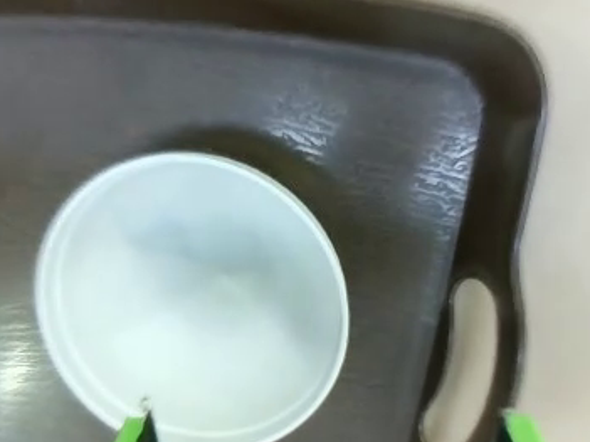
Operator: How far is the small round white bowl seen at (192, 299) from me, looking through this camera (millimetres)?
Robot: 258 mm
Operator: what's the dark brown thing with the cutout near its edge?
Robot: It's a tray with a handle hole.
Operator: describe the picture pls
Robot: A wrist camera view looking down at an empty white bowl on a dark brown tray, with green gripper tips at the bottom edge.
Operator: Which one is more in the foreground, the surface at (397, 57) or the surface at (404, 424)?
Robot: The surface at (397, 57)
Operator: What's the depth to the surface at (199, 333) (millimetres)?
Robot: 256 mm
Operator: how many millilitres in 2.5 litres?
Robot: 2.5 litres is 2500 millilitres.
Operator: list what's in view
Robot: white bowl, dark brown tray, pale surface, green-tipped gripper fingers
